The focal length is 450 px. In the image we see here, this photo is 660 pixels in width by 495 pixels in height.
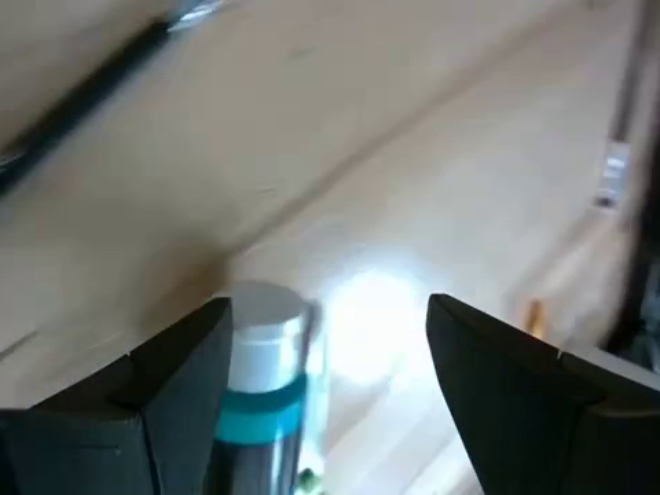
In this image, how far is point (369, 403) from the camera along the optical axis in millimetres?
208

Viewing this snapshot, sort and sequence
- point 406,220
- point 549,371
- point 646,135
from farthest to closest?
point 646,135 > point 406,220 > point 549,371

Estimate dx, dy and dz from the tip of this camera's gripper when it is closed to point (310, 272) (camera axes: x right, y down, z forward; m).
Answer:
(-0.010, -0.009, 0.045)

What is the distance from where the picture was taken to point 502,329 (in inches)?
3.46

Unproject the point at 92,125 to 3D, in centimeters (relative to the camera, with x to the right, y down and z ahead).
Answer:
(-5.2, -2.7, 9.4)

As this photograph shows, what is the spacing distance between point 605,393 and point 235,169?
0.313 ft

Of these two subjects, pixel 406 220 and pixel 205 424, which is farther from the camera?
pixel 406 220

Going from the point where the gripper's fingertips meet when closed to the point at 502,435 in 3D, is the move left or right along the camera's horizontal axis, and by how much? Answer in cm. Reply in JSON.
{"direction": "right", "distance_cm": 2.7}

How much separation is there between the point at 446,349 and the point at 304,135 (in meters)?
0.074

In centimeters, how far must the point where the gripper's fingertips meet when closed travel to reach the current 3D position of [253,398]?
3.1

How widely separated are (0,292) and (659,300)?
560 mm

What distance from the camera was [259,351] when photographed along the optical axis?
4.39 inches

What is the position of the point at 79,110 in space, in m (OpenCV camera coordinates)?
(-0.053, -0.029, 0.090)

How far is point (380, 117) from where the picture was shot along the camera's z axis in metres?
0.154

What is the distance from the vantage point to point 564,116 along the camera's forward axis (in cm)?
24.8

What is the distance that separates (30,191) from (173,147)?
1.31 inches

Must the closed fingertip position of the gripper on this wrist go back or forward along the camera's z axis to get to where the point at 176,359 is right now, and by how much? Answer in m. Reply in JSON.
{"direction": "back", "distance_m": 0.039}

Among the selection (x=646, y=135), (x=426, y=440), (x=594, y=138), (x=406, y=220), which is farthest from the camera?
(x=646, y=135)

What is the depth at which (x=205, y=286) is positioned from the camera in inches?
5.00

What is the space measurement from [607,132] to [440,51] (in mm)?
189

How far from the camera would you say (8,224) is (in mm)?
89

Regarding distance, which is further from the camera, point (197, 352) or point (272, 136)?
point (272, 136)

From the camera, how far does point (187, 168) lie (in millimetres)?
112

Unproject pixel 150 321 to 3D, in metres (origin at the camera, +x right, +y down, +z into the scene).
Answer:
(-0.049, 0.020, 0.118)

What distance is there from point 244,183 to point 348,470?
0.158 m

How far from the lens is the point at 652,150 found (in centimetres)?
37.1
